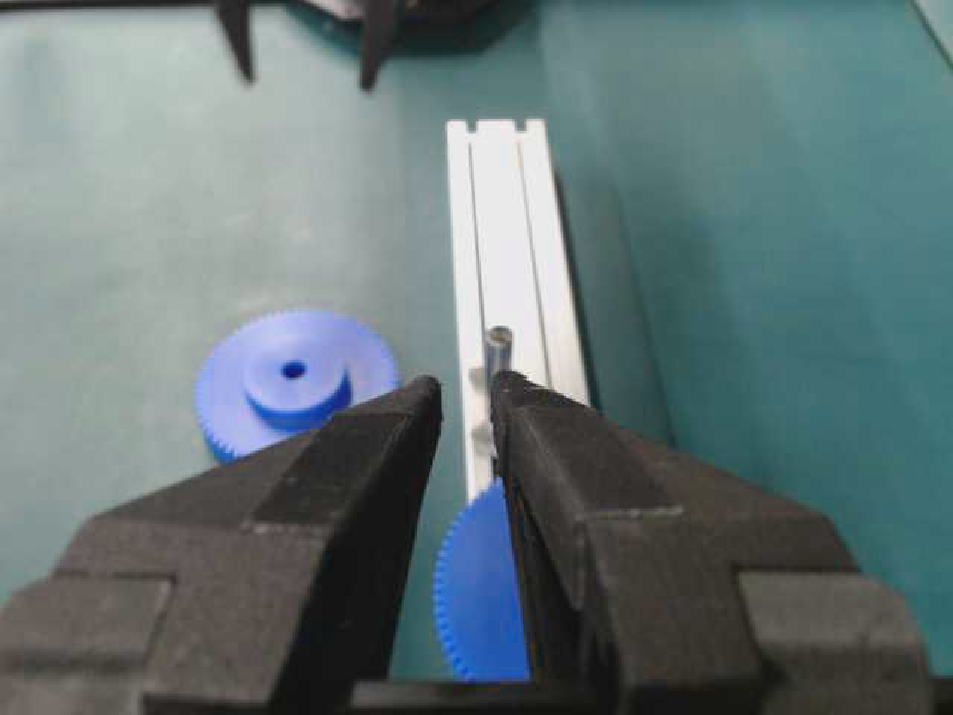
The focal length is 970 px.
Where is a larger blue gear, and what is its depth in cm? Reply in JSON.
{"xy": [295, 365], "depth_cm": 47.2}
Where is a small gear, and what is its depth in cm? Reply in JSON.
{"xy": [478, 614], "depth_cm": 35.6}
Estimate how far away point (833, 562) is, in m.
0.078
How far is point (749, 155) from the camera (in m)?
0.601
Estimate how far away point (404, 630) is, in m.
0.404
